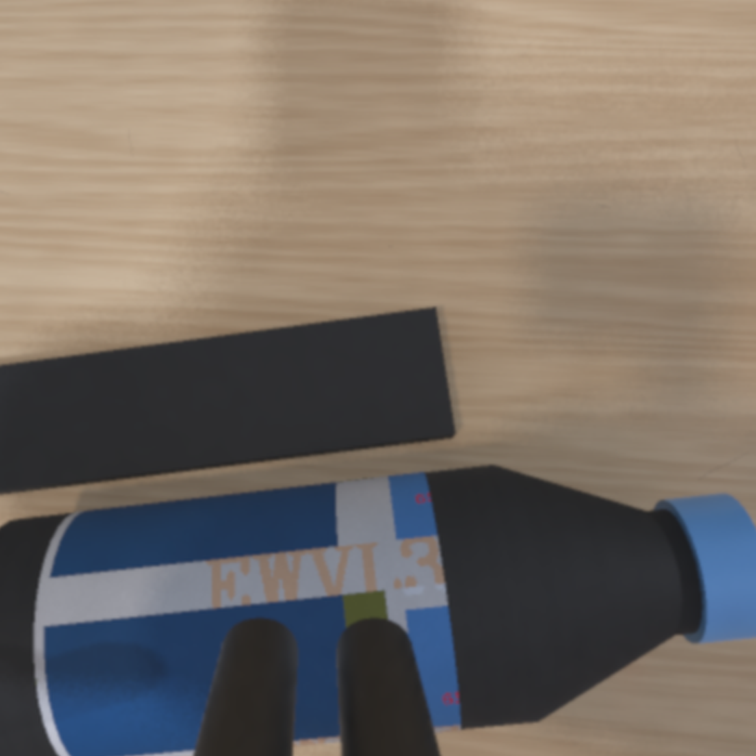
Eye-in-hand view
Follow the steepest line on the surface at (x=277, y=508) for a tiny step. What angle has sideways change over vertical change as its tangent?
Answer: ~33°
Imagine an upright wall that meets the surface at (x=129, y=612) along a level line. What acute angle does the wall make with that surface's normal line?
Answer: ~12°
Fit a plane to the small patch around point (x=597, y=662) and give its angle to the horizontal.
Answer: ~47°
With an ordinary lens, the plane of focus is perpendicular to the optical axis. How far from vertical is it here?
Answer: ~80°
